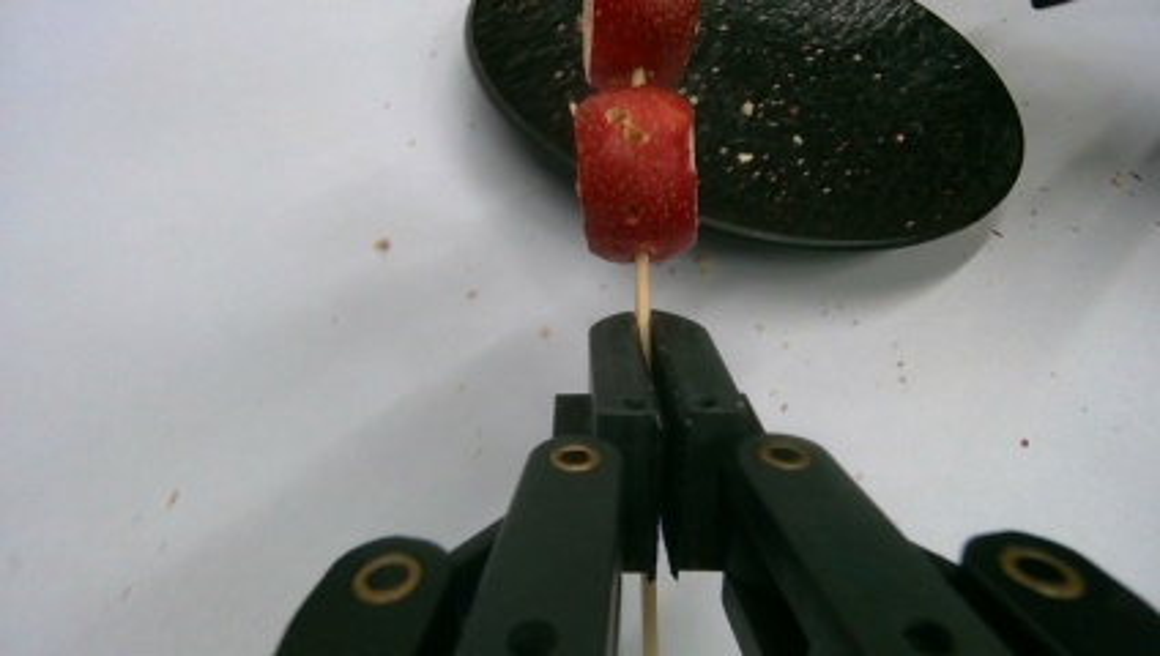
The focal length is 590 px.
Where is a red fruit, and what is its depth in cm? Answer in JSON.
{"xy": [633, 121], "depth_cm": 9.0}
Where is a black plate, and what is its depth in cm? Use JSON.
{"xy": [844, 88], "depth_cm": 23.9}
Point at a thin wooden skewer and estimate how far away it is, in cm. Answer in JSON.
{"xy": [649, 621], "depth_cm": 8.7}
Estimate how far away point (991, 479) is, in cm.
15.2
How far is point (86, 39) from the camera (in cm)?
21.7
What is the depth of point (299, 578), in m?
0.121
